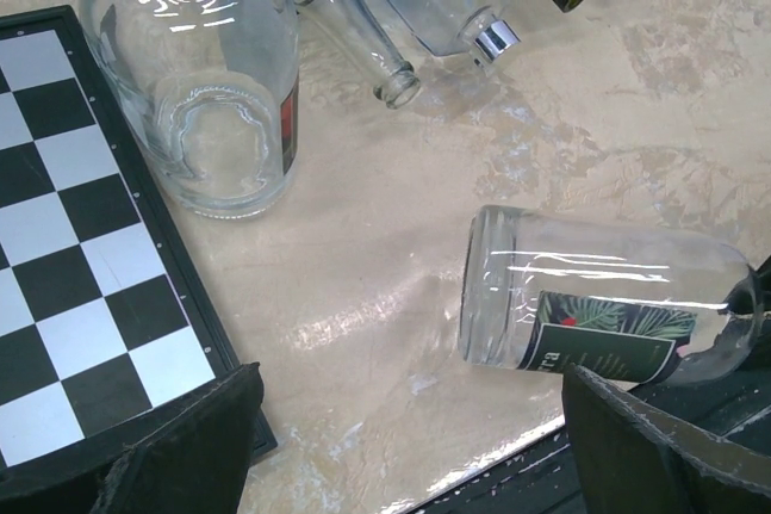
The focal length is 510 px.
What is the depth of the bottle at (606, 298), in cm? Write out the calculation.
True span ≈ 15.8 cm
Edge pixels: (463, 282), (760, 317)
Span in pixels = √((760 - 463)² + (317 - 282)²) = 299 px
Depth = focal length · true span / span in pixels = 510 · 15.8 / 299 = 26.9 cm
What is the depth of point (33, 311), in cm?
28.1
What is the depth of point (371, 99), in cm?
39.6
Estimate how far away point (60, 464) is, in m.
0.079
